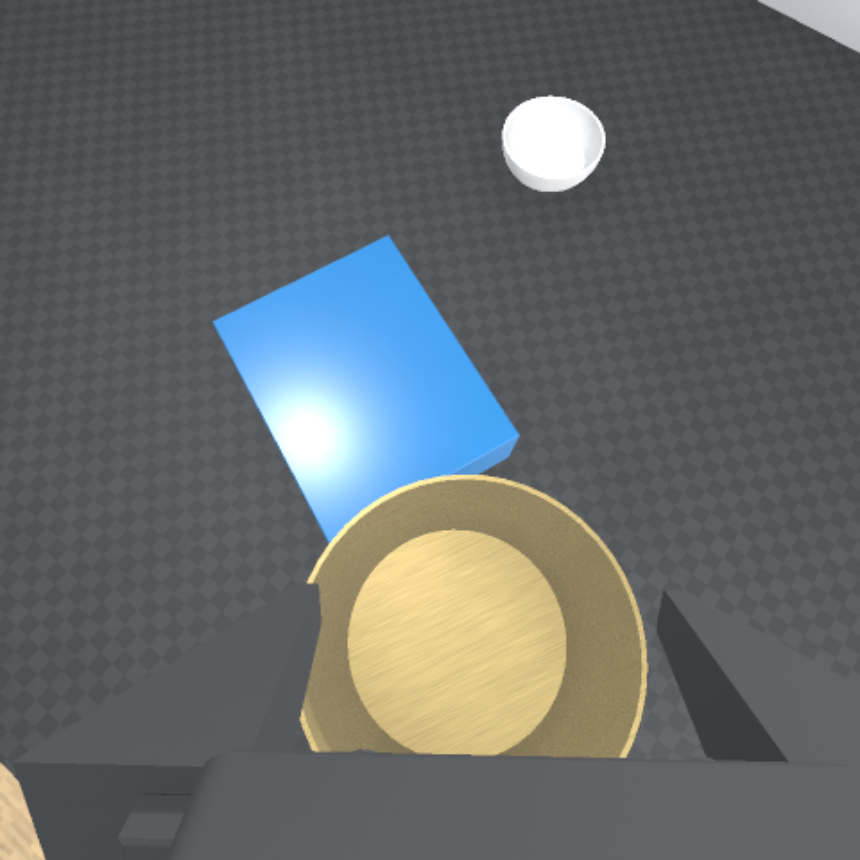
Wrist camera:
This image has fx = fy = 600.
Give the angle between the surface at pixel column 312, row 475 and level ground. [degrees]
About 0°
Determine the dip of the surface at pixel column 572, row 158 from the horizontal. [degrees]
About 0°
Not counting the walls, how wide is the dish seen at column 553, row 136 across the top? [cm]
About 7.5 cm
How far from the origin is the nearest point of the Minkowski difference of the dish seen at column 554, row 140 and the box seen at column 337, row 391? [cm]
About 12.3 cm
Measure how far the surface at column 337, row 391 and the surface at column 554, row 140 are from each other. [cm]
About 29.1 cm
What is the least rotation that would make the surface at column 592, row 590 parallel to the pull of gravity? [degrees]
About 4°
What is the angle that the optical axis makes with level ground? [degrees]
About 73°
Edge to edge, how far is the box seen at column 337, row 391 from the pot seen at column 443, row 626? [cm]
About 0.9 cm
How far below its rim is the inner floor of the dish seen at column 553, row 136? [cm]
About 2.4 cm
